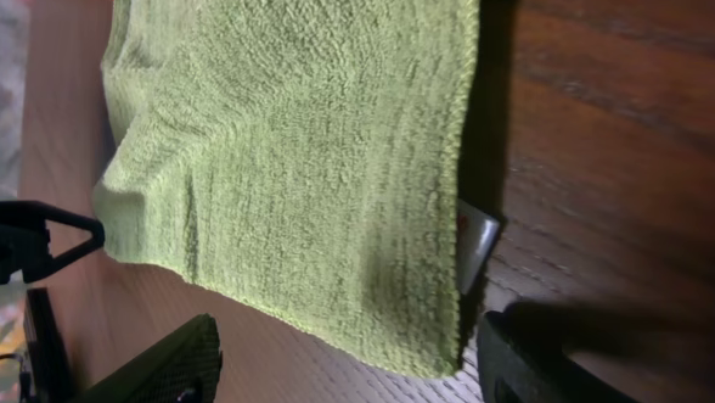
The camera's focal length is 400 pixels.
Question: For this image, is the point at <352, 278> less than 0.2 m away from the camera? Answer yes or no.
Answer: Yes.

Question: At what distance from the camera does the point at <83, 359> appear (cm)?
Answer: 37 cm.

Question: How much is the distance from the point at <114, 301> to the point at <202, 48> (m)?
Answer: 0.25 m.

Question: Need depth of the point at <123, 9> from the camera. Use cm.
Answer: 29 cm.

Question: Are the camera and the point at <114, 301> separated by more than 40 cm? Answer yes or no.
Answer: No.

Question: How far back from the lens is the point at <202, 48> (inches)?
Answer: 5 in.

